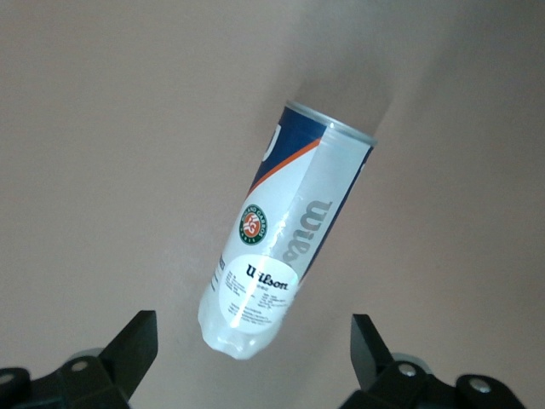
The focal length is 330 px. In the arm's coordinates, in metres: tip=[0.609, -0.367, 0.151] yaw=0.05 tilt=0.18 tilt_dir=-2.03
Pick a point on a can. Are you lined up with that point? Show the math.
Can: at (315, 158)
Where the gripper would land: (271, 265)
Error right in the image ≈ 0.031 m
Error up in the image ≈ 0.079 m
Image right, in the arm's axes = (cos(yaw), sin(yaw)) = (cos(0.05), sin(0.05)) = (0.999, 0.050)
Image up, in the arm's axes = (-sin(yaw), cos(yaw)) = (-0.050, 0.999)
Move = error right · image right + error up · image up = 0.031 · (0.999, 0.050) + 0.079 · (-0.050, 0.999) = (0.027, 0.080) m
Goal = tip + move = (0.609, -0.367) + (0.027, 0.080) = (0.636, -0.287) m
Distance to move = √(0.027² + 0.080²) = 0.084 m
Lined up (within 0.02 m)? 0.084 ≥ 0.02, so no
